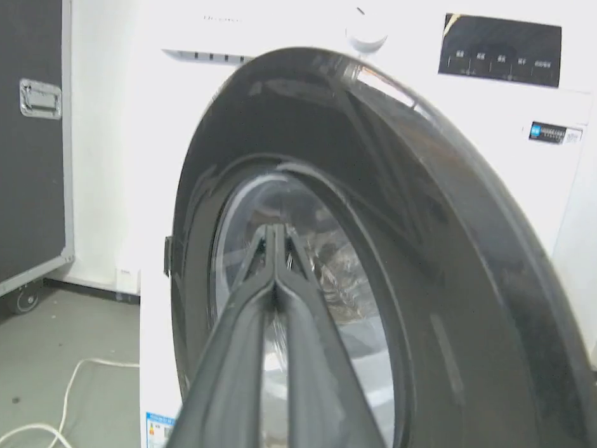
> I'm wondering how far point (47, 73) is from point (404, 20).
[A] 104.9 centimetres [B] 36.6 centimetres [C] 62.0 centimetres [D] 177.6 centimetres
[A] 104.9 centimetres
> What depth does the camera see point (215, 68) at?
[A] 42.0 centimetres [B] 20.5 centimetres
[A] 42.0 centimetres
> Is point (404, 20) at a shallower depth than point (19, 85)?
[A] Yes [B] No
[A] Yes
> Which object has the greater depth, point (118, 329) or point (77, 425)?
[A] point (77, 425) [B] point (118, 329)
[B] point (118, 329)
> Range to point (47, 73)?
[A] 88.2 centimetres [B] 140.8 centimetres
[A] 88.2 centimetres
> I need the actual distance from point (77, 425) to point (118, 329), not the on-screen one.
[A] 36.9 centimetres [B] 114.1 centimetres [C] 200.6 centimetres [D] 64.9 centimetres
[A] 36.9 centimetres
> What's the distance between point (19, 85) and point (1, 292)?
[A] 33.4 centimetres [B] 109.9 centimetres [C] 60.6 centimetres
[C] 60.6 centimetres
